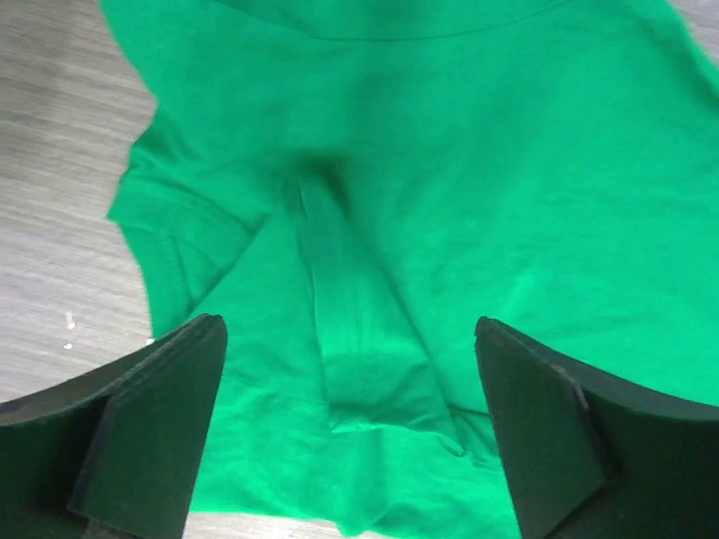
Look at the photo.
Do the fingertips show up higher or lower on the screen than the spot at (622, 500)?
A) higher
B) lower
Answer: A
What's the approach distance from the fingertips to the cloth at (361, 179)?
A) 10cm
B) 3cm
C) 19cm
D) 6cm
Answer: A
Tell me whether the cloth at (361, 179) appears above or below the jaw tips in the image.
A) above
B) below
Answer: A
